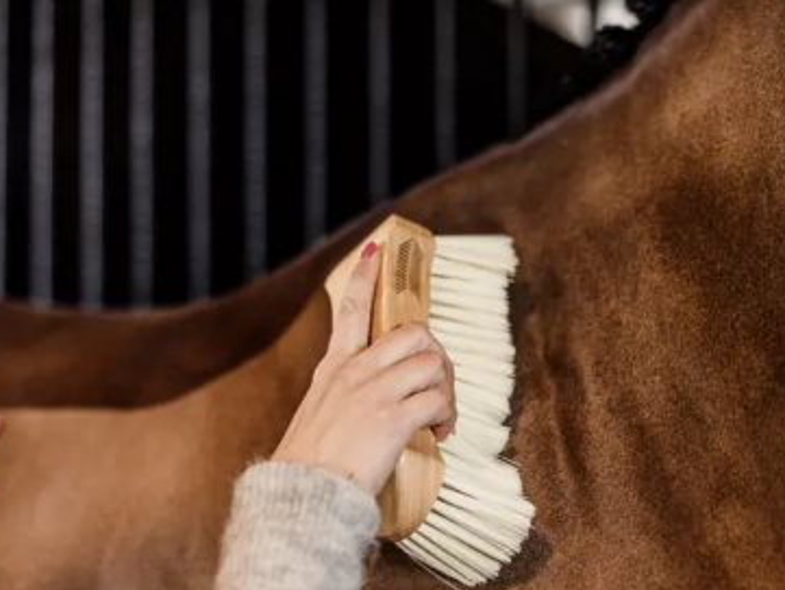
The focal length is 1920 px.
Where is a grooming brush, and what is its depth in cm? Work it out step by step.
Location: (462, 469)
Opposite edges: (444, 238), (470, 586)
Size in pixels = √((470 − 444)² + (586 − 238)²) = 349 px
Physical size ≈ 21.3 cm
Depth = focal length × physical size / size in pixels = 1920 × 21.3 / 349 = 117.2 cm
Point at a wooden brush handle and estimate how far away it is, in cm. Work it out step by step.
Location: (388, 316)
Opposite edges: (401, 218), (409, 534)
Size in pixels = √((409 − 401)² + (534 − 218)²) = 316 px
Physical size ≈ 18.7 cm
Depth = focal length × physical size / size in pixels = 1920 × 18.7 / 316 = 113.6 cm
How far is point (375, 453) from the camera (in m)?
1.076
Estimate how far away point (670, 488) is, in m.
1.166
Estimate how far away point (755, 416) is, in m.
1.153
